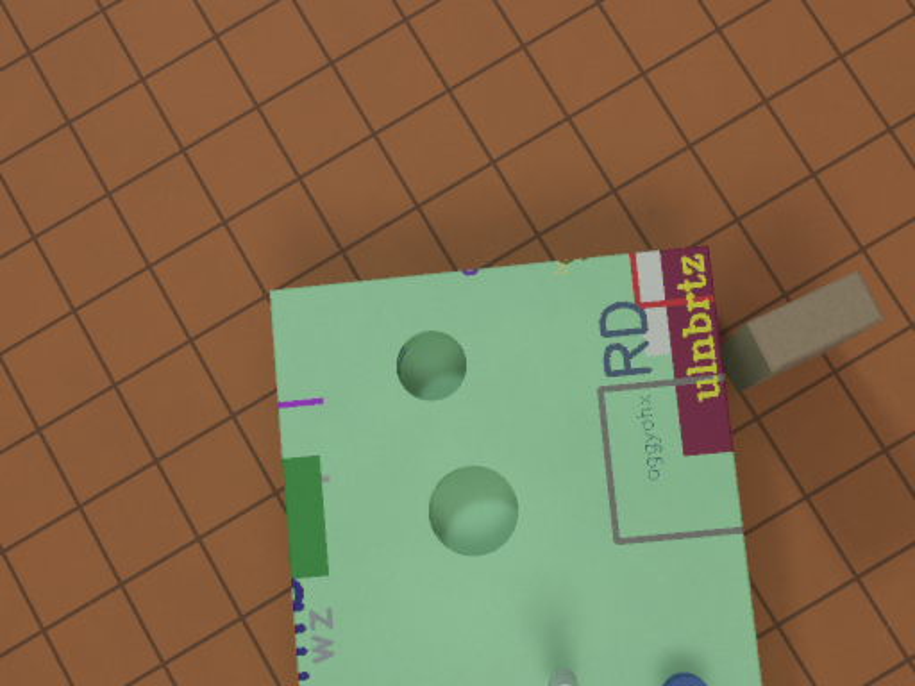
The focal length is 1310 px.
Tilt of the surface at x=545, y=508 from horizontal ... 0°
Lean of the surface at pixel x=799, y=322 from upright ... 90°
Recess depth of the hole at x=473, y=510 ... 10 mm
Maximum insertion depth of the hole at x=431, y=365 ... 12 mm
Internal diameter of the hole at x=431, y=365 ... 19 mm
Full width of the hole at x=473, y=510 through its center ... 23 mm
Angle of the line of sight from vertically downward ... 8°
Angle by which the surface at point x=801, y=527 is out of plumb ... 90°
